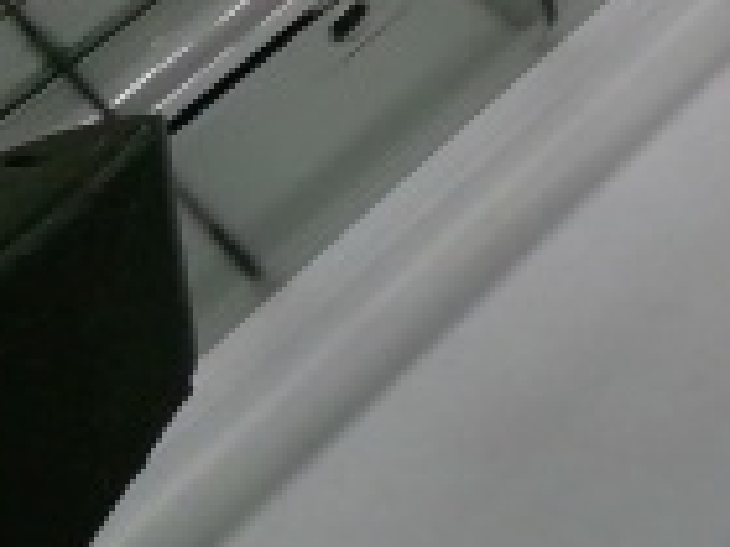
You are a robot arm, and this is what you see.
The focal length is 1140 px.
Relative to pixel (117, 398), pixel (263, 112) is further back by 6.2 centimeters.
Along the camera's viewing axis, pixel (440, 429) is 16.3 centimeters out.
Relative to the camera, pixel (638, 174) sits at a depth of 16.9 centimeters.
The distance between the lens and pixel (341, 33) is 14.9 centimeters.
